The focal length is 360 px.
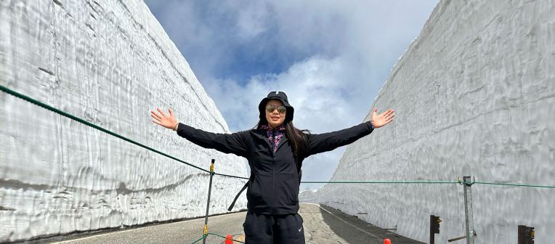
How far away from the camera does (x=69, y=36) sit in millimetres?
6719

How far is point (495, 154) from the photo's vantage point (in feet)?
18.8

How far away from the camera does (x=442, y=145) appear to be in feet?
26.7

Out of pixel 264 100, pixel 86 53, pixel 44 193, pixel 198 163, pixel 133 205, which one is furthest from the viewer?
pixel 198 163

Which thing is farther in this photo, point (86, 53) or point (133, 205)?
point (133, 205)

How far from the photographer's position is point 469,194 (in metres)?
3.86

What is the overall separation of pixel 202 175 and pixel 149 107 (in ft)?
19.5

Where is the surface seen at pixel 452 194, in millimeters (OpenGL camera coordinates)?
(3534, -1471, -7180)

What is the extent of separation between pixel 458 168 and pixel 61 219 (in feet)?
24.0

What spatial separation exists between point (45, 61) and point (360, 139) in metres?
18.1

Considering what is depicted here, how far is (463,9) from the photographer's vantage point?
780 centimetres

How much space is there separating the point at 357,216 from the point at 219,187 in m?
7.74

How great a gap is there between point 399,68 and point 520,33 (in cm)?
872

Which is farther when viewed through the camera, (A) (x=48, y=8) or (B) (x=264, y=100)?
(A) (x=48, y=8)

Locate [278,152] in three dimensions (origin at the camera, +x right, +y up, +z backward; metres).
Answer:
(0.01, -0.21, -2.51)

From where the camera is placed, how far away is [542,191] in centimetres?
451

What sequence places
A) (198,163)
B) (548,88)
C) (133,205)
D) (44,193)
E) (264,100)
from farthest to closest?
(198,163)
(133,205)
(44,193)
(548,88)
(264,100)

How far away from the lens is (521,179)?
196 inches

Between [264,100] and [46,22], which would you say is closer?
[264,100]

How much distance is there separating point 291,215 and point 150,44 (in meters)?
11.1

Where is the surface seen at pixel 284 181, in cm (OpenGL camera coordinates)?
(5, -40, -240)

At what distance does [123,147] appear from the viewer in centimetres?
857

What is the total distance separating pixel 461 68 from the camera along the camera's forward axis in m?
7.47
